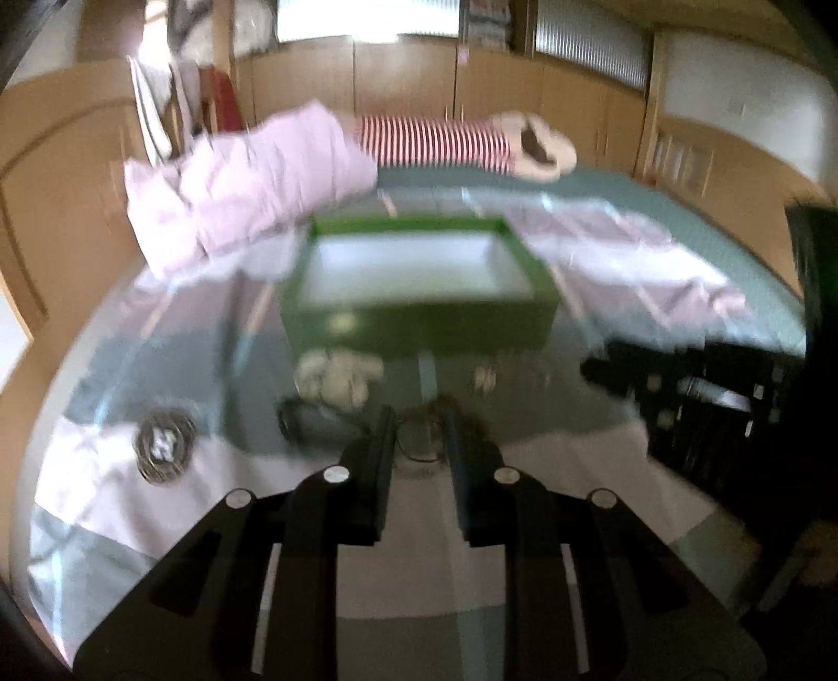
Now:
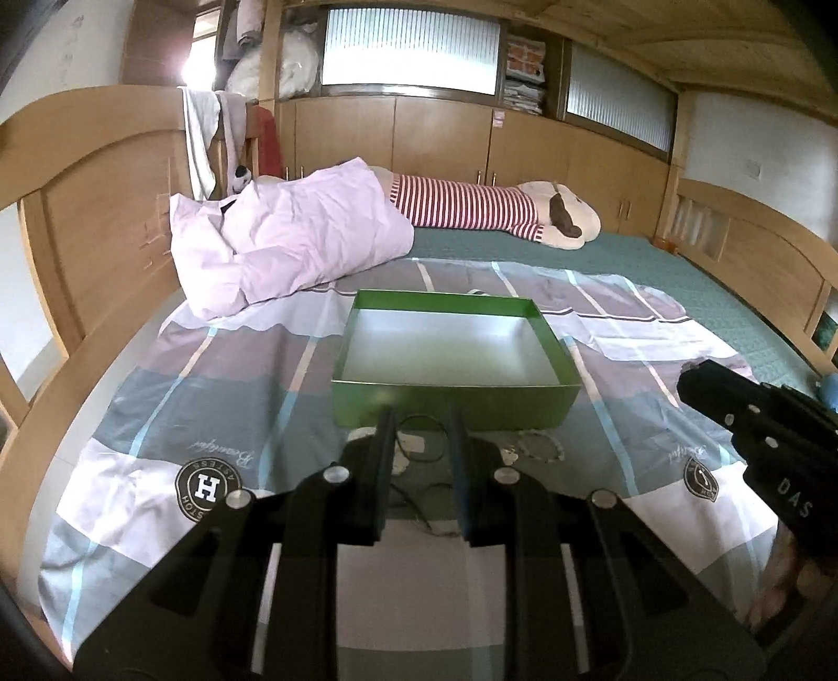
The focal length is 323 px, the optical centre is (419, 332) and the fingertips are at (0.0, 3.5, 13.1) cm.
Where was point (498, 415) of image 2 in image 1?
[470, 333]
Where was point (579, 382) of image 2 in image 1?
[559, 300]
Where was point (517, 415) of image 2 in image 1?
[491, 333]
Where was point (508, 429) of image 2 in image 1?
[485, 351]
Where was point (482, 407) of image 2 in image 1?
[450, 323]
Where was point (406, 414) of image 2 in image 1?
[366, 338]
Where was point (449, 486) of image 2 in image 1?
[421, 417]
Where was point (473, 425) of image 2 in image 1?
[443, 347]
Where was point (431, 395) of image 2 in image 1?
[397, 318]
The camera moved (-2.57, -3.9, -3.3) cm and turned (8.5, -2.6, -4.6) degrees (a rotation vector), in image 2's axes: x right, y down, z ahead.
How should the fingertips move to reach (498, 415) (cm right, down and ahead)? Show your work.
Same point in image 1: (470, 333)
Lens distortion: too large to triangulate
Estimated depth ≈ 34.2 cm
Right of the camera ≈ 8.8 cm
Down from the camera ≈ 9.2 cm
From the fingertips = (right, down, depth) - fingertips = (8.8, 9.2, 34.2) - (0.0, 3.5, 13.1) = (8.8, 5.7, 21.1) cm
Would closing now pinch that exact spot? no
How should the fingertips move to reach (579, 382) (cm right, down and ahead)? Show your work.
Same point in image 1: (559, 300)
Lens distortion: too large to triangulate
Estimated depth ≈ 32.9 cm
Right of the camera ≈ 18.0 cm
Down from the camera ≈ 5.7 cm
From the fingertips = (right, down, depth) - fingertips = (18.0, 5.7, 32.9) - (0.0, 3.5, 13.1) = (18.0, 2.2, 19.8) cm
Would closing now pinch that exact spot? no
